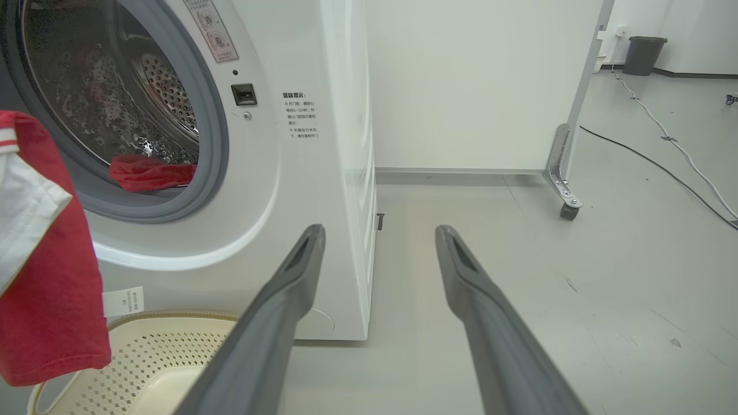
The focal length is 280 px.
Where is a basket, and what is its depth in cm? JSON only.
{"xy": [165, 342], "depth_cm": 48.4}
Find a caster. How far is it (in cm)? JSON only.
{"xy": [569, 211], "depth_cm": 79.9}
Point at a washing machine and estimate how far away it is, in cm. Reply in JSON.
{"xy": [219, 84], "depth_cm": 27.9}
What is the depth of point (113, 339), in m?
0.433
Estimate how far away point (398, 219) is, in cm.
86.1
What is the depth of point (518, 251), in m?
0.733
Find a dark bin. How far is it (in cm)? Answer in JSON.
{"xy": [644, 49], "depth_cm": 210.3}
